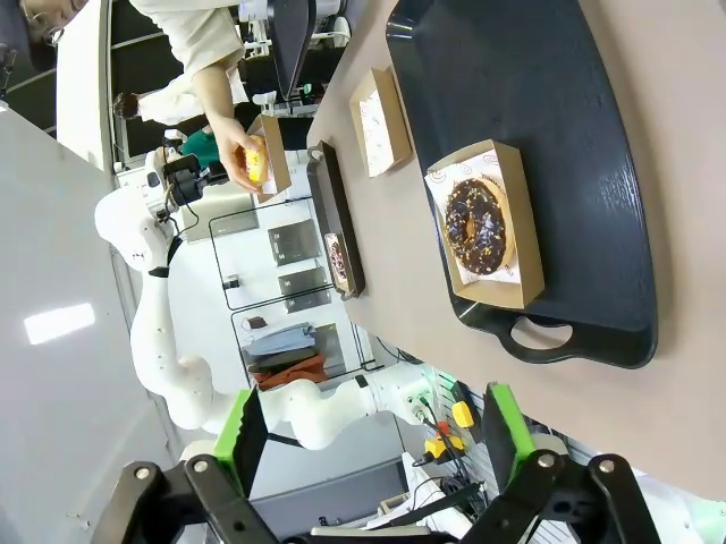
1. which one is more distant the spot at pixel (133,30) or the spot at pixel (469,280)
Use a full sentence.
For the spot at pixel (133,30) versus the spot at pixel (469,280), the deeper object is the spot at pixel (133,30).
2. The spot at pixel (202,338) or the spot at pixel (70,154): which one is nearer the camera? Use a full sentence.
Comparing the spot at pixel (202,338) with the spot at pixel (70,154), the nearer to the camera is the spot at pixel (70,154).
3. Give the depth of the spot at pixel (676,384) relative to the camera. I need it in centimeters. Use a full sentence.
The range from the camera to the spot at pixel (676,384) is 22 centimeters.
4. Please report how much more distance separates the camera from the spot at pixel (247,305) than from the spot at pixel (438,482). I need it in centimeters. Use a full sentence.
The depth of the spot at pixel (247,305) exceeds that of the spot at pixel (438,482) by 331 centimeters.
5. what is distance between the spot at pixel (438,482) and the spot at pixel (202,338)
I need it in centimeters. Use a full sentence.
As the crow flies, the spot at pixel (438,482) to the spot at pixel (202,338) is 378 centimeters.
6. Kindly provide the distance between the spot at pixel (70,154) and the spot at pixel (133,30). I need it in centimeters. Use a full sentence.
From the spot at pixel (70,154) to the spot at pixel (133,30) it is 203 centimeters.
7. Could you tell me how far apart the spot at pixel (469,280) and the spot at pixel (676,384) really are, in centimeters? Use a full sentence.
Between the spot at pixel (469,280) and the spot at pixel (676,384), the distance is 23 centimeters.
